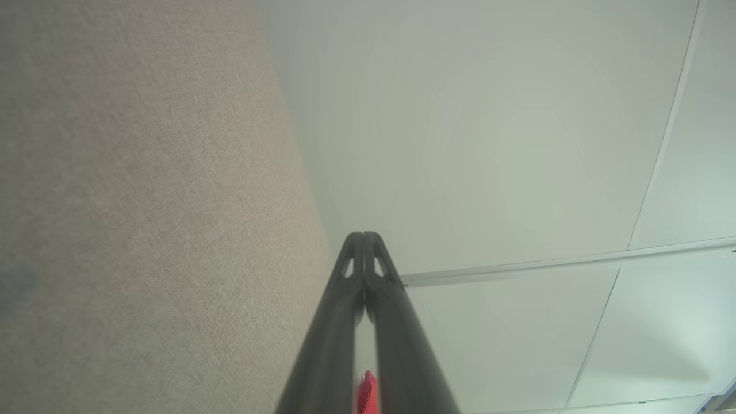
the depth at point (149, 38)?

0.170 m

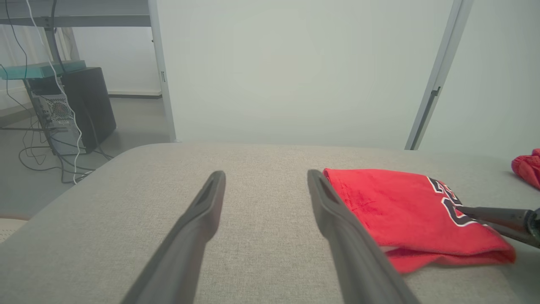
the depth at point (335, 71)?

0.729 m

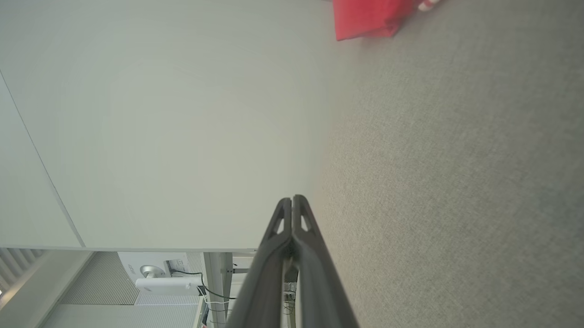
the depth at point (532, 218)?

0.106 m

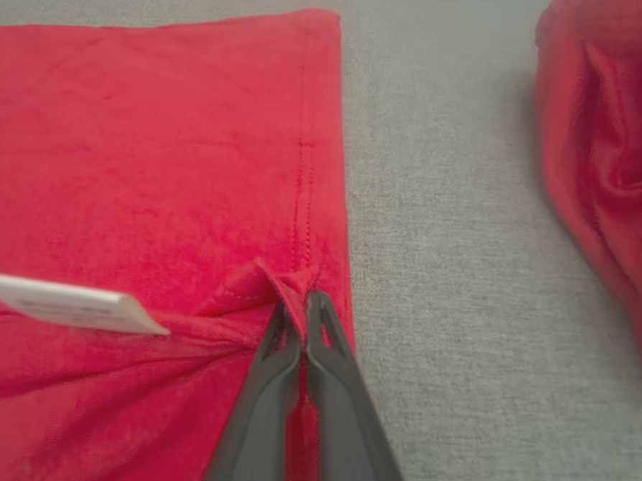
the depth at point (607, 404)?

0.105 m

